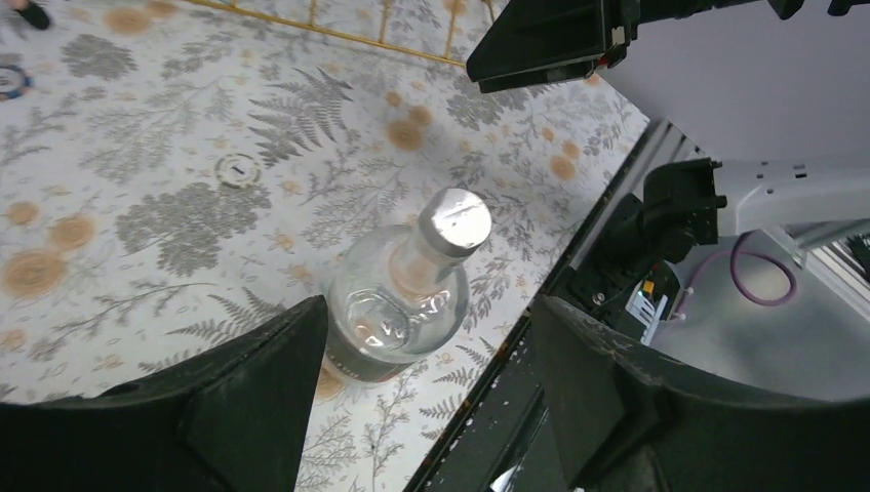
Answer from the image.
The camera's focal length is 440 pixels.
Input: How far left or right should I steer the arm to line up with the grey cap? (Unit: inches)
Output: 0.4 inches right
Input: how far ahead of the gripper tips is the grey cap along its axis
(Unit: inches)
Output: 2.5 inches
